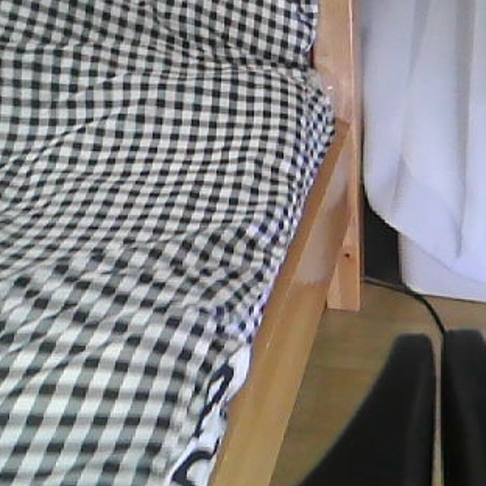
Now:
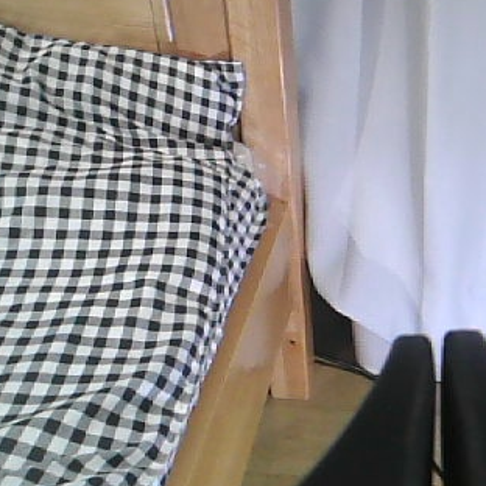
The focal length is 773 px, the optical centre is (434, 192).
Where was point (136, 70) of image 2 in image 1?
[230, 0]
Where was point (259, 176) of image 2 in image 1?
[328, 96]
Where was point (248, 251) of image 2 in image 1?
[320, 155]
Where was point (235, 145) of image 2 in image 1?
[309, 69]
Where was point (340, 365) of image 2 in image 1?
[386, 284]
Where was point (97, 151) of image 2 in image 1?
[201, 62]
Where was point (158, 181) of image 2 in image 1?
[251, 85]
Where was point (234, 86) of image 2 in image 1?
[310, 16]
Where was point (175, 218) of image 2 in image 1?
[266, 116]
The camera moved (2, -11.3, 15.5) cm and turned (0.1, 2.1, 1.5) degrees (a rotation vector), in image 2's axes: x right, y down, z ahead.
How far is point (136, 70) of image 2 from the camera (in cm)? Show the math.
Same point in image 1: (230, 0)
Lens distortion: small
With the camera's turn undone = (230, 0) rotated by (-0.1, -2.1, -1.5) degrees = (194, 5)
Disparity in y = 5 - 70 = -65 px
Pixels from centre = 5 - 192 = -187 px
Depth = (focal length · move down - pixels from centre · move ahead) / disparity = (773 · (-11.3) - (-187) · 15.5) / (-65) = (-8734.9 - (-2898.5)) / (-65) = -5836.4 / (-65) = 89.8 cm
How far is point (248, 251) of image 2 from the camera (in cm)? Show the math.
Same point in image 1: (320, 155)
Lens distortion: small
With the camera's turn undone = (320, 155) rotated by (-0.1, -2.1, -1.5) degrees = (290, 160)
Disparity in y = 160 - 251 = -91 px
Pixels from centre = 160 - 192 = -32 px
Depth = (focal length · move down - pixels from centre · move ahead) / disparity = (773 · (-11.3) - (-32) · 15.5) / (-91) = (-8734.9 - (-496)) / (-91) = -8238.9 / (-91) = 90.5 cm
